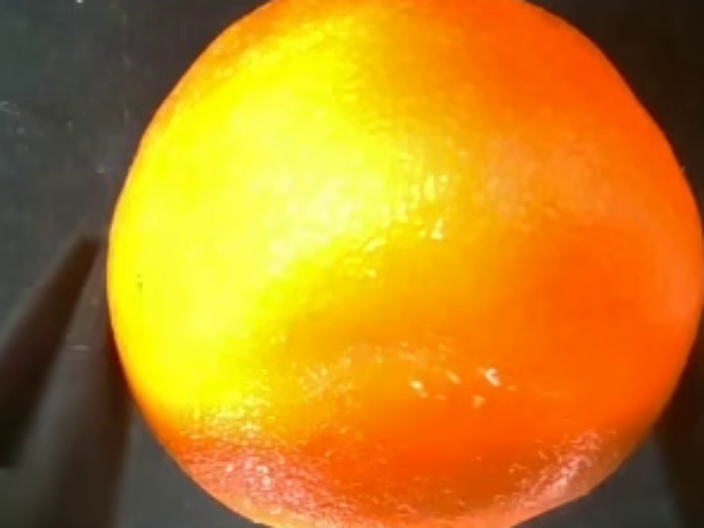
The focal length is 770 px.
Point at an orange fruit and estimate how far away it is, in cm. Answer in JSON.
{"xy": [408, 268], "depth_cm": 7.5}
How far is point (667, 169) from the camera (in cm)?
8.5
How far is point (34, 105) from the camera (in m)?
0.117
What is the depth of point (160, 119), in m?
0.092
